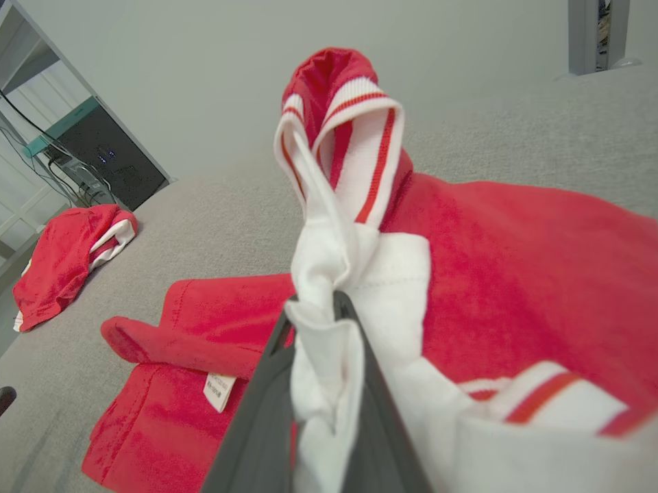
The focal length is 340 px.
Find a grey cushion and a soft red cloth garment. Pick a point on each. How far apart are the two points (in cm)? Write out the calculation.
Grey cushion: pixel (630, 135), depth: about 16.8 cm
Soft red cloth garment: pixel (87, 235), depth: about 41.7 cm
Difference in the image plane: about 44.5 cm
Depth difference = 41.7 - 16.8 = 24.9 cm
Total distance = sqrt(difference in the image plane^2 + depth difference^2) = sqrt(44.5^2 + 24.9^2) = 51.0 cm
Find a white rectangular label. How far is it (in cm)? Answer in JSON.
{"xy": [218, 382], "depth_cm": 17.1}
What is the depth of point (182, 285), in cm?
22.9
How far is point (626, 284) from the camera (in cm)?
11.4
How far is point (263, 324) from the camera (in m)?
0.180
